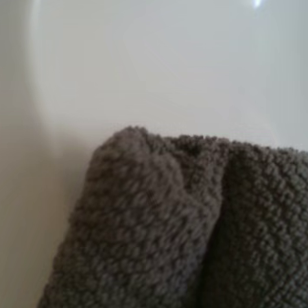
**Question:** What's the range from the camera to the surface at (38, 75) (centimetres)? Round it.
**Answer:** 16 cm.

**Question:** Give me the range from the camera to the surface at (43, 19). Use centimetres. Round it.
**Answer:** 16 cm.

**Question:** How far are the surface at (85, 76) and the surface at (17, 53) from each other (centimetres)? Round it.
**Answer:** 3 cm.

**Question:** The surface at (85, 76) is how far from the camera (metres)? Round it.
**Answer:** 0.17 m.

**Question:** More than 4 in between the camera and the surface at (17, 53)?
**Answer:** Yep.

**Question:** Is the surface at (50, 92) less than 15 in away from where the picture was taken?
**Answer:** Yep.

